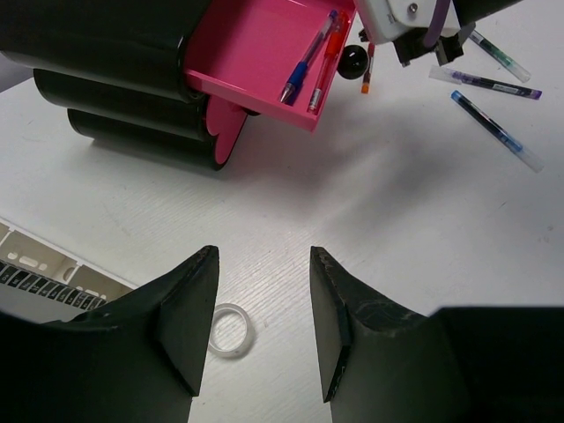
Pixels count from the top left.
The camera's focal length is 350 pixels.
(1) In the camera view, is neither 'the gripper is right of the black knob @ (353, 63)' nor 'the black knob is left of the gripper' false?
Solution: no
(2) Suppose the black knob is slid to the left in the camera's view while the gripper stays still. Relative to the gripper, is the black knob moving away from it or toward it?
Solution: toward it
